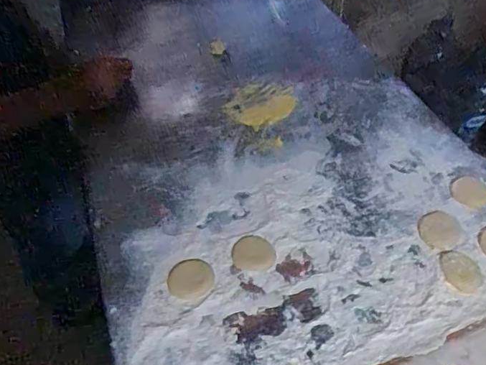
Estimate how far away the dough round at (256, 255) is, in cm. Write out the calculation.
Endpoints: (231, 253), (276, 253)
True span: about 6.3 cm
Apparent span = 276 - 231 = 45 px
Focal length: about 460 px
Distance from the camera = focal length * true span / apparent span = 460 * 6.3 / 45 = 64.4 cm
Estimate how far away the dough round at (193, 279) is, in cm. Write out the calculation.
Endpoints: (165, 280), (215, 280)
True span: about 6.5 cm
Apparent span = 215 - 165 = 50 px
Distance from the camera = focal length * true span / apparent span = 460 * 6.5 / 50 = 59.8 cm
